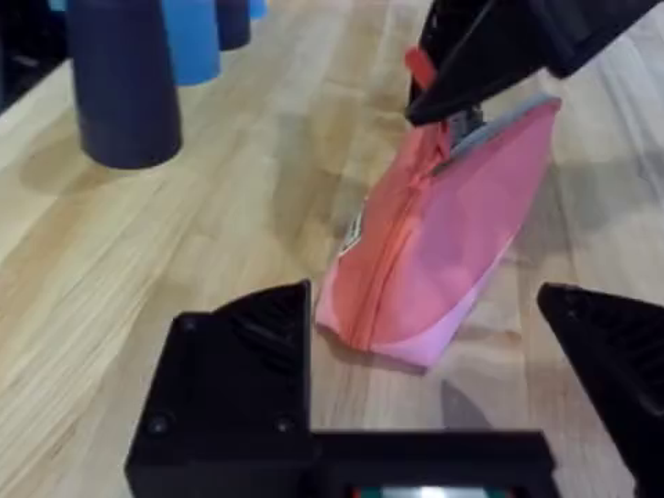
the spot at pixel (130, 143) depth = 35.4 centimeters.
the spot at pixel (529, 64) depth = 17.4 centimeters.
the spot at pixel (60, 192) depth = 34.0 centimeters.
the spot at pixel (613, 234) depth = 40.8 centimeters.
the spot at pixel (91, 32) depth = 30.4 centimeters.
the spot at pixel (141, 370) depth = 26.3 centimeters.
